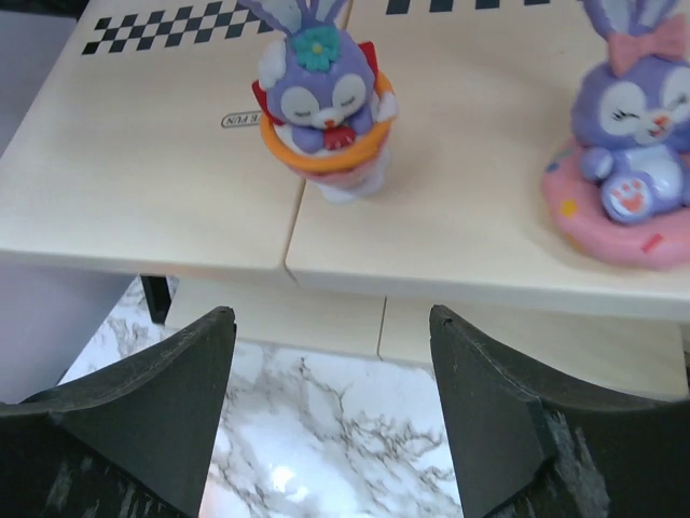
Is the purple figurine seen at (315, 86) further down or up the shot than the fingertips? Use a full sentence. The purple figurine seen at (315, 86) is further up in the shot.
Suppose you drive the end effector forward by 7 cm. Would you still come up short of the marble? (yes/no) No
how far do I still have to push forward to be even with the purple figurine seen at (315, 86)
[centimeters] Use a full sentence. To be level with the purple figurine seen at (315, 86), the gripper must still advance 4.8 cm.
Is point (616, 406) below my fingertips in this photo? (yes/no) Yes.
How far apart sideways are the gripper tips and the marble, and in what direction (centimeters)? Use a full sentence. The lateral shift required before the jaws line up with the marble is 1.2 cm left.
